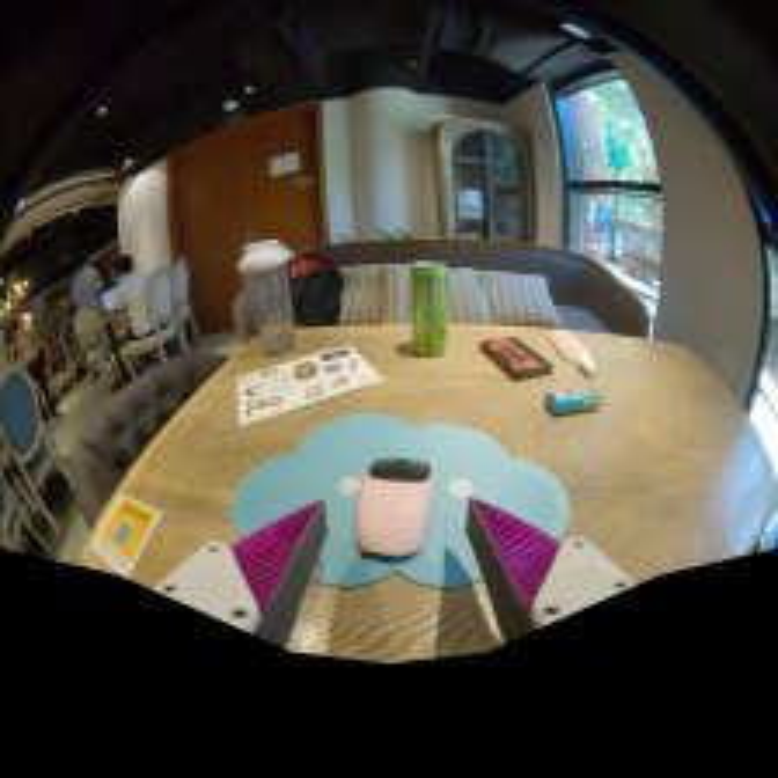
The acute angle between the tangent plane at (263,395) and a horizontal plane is 0°.
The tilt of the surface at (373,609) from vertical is 90°.
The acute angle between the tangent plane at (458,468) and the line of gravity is 89°.
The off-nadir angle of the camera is 58°.
